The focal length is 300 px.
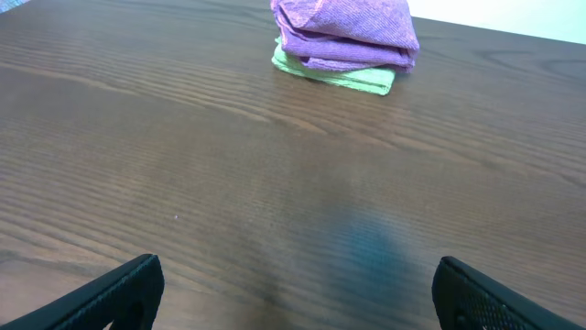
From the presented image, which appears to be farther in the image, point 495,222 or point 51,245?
point 495,222

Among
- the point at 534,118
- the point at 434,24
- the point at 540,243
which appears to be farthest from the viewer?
the point at 434,24

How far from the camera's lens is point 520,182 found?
28.6 cm

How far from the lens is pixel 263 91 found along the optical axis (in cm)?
35.4

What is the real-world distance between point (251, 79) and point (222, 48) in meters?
0.085

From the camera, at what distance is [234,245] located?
0.227 m

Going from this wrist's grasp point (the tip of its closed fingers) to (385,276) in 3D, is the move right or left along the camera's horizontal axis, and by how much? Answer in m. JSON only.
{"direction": "right", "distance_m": 0.067}

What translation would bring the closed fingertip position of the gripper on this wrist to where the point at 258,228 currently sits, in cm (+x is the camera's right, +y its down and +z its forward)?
(-2.8, 1.7, 14.2)

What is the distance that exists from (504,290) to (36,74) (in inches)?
18.67

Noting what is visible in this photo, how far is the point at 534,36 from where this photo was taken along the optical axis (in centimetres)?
51.0

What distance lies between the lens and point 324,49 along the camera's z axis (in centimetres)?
32.7

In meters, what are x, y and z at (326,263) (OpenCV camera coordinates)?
(0.023, 0.073, 0.222)

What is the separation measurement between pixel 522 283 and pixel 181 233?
26.2 cm

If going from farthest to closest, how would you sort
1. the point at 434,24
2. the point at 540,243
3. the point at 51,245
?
the point at 434,24
the point at 540,243
the point at 51,245

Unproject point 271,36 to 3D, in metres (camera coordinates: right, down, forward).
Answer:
(-0.036, -0.194, 0.445)

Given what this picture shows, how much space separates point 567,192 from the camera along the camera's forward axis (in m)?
0.282

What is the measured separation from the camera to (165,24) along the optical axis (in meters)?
0.448

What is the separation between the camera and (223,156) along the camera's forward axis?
285 mm

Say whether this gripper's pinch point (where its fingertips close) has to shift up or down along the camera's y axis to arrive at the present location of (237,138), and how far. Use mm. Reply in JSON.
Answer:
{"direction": "up", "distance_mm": 61}

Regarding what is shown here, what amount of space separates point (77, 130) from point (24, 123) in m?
0.056

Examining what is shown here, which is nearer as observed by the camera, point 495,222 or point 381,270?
point 381,270

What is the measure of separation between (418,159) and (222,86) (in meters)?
0.237

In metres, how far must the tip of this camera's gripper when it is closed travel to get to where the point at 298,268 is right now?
0.131

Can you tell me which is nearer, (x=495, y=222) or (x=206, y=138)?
(x=495, y=222)

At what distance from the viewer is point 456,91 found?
381 mm

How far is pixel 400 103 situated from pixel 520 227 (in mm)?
178

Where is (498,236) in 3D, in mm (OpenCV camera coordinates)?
(170, 59, 246)
